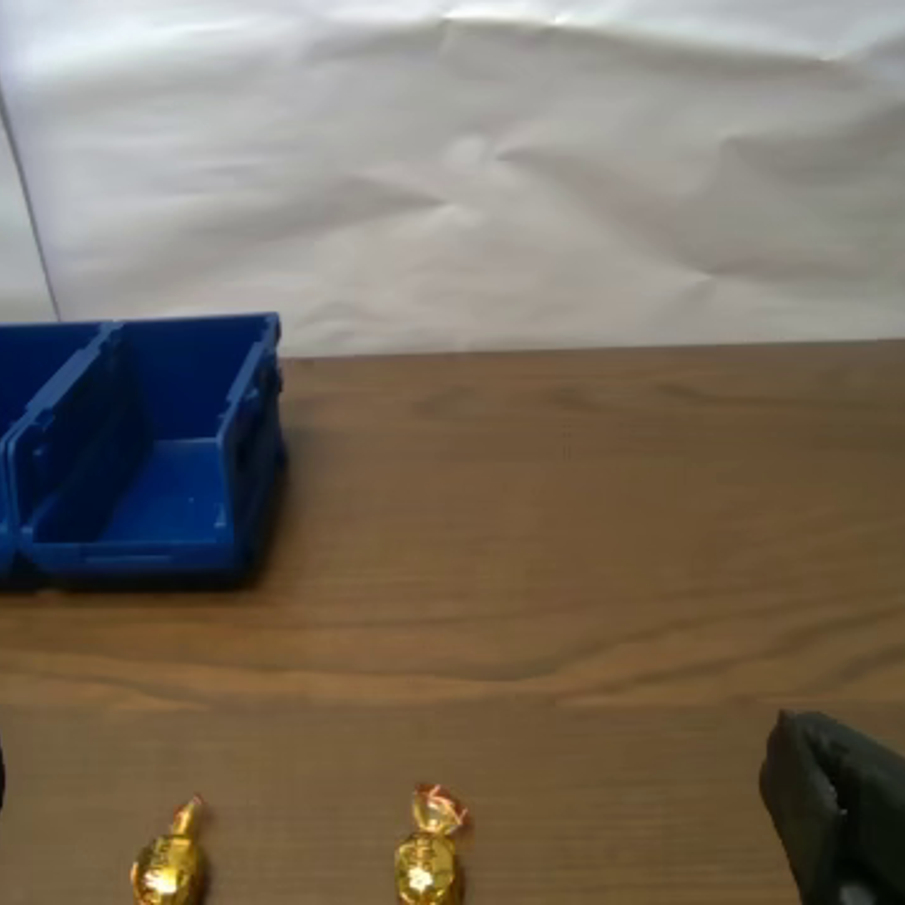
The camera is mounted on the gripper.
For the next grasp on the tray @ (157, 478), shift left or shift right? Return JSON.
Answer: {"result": "left"}
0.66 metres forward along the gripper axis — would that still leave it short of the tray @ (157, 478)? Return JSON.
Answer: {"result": false}
